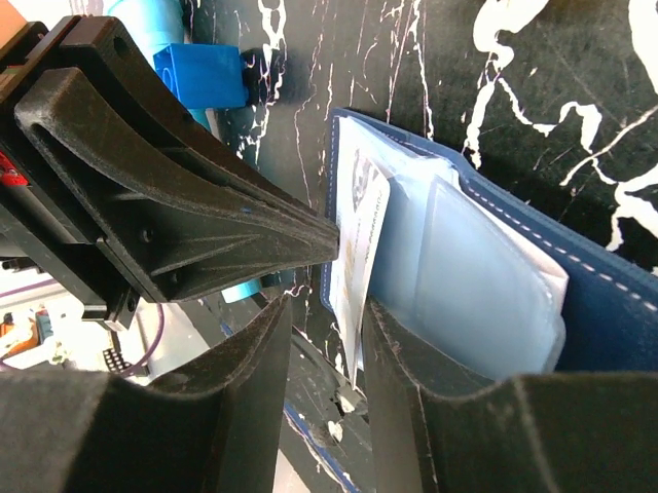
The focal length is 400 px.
Input: Which is nearest the camera out of point column 308, row 386 and point column 520, row 327? Use a full sentence.
Output: Between point column 308, row 386 and point column 520, row 327, the lens is nearest to point column 520, row 327.
Input: camera to point column 76, row 79 distance pls
(Unit: centimetres) Use a full sentence.
Output: The range from the camera to point column 76, row 79 is 11.2 cm.
Input: Compared with point column 92, row 61, is point column 592, row 356 closer to the camera?
Output: yep
